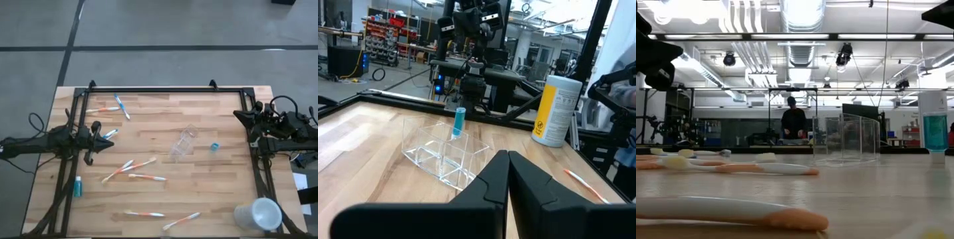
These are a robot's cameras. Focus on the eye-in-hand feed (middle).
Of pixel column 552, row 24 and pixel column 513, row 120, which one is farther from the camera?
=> Probably pixel column 552, row 24.
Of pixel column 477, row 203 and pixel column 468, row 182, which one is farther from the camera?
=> Probably pixel column 468, row 182.
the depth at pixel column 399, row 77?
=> Looks like 344 centimeters.
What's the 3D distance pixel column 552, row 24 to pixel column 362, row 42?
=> Somewhere around 322 centimeters.
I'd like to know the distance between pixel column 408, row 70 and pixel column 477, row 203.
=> The distance is about 396 centimeters.
